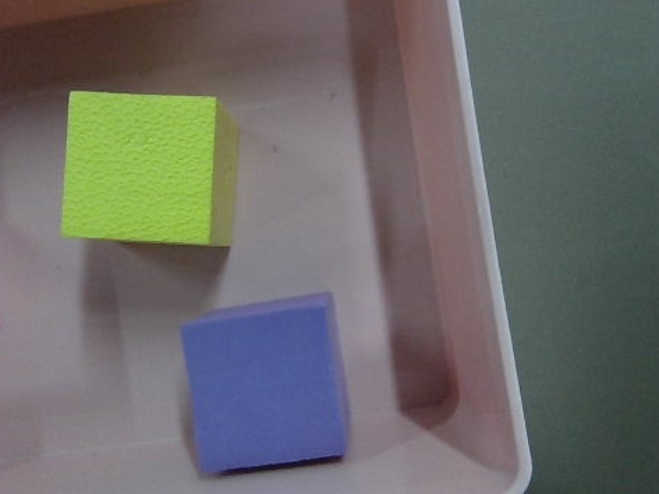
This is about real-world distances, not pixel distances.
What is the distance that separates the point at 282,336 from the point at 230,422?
0.041 meters

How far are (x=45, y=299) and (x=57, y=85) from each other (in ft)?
0.361

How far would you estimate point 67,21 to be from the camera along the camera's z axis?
1.072ft

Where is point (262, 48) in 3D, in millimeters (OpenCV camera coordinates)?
(-34, -101, 322)

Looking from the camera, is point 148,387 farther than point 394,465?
Yes

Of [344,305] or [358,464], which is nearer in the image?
[358,464]

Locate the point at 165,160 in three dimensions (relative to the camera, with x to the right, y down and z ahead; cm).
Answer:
(-6.7, -3.5, 26.2)

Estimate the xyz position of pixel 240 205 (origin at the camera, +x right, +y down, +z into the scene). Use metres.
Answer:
(-0.045, -0.021, 0.323)

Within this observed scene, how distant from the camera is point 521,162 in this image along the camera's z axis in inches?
12.51

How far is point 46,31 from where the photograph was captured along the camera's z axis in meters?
0.327

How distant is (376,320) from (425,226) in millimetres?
53

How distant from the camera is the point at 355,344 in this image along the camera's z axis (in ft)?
1.049

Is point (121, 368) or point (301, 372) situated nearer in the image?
point (301, 372)

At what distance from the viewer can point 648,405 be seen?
314 mm

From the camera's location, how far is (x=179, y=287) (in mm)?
324

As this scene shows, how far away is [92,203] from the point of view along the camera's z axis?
0.861ft

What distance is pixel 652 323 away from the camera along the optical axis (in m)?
0.315

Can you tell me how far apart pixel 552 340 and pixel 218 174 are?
0.587 ft

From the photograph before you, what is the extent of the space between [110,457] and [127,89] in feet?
0.600

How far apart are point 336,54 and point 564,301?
0.545 feet

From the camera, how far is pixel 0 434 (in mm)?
328
